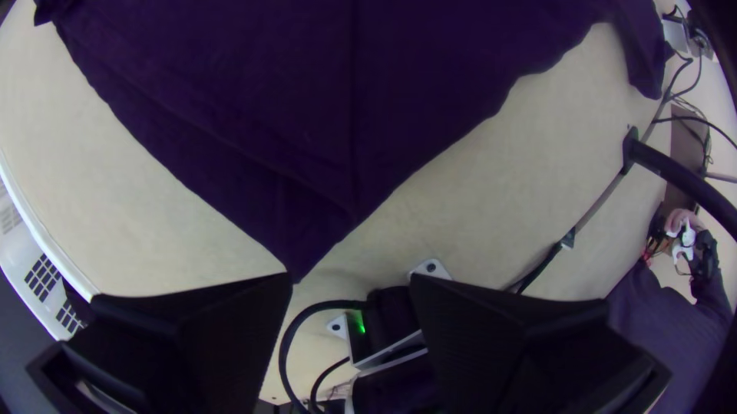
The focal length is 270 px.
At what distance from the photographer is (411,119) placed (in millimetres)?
149

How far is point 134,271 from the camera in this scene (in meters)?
0.180

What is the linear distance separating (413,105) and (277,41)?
0.286 ft

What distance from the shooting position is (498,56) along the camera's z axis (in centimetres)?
13.2

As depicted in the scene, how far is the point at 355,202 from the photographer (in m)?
0.167

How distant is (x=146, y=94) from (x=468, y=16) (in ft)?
0.688

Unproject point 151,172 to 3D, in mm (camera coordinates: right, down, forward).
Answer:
(-137, -27, 145)

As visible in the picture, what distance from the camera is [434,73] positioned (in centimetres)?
13.6

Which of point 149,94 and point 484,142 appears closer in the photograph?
point 149,94

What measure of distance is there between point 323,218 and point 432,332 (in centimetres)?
10.3

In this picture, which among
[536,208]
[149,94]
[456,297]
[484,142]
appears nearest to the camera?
[456,297]

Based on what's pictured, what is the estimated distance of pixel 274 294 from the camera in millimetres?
91

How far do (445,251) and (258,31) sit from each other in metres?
0.201

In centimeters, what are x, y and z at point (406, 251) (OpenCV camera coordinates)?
(4.3, 3.0, 19.6)

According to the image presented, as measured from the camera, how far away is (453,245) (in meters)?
0.199

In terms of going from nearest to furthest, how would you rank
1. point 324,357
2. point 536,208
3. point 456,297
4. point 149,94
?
1. point 456,297
2. point 149,94
3. point 536,208
4. point 324,357

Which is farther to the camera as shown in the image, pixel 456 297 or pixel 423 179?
pixel 423 179

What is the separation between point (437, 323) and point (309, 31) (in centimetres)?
15.3

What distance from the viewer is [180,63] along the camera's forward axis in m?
0.116

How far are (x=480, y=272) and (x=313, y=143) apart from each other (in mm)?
184

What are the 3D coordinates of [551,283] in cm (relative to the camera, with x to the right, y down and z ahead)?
(25.3, 9.0, 25.3)

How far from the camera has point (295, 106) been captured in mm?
139
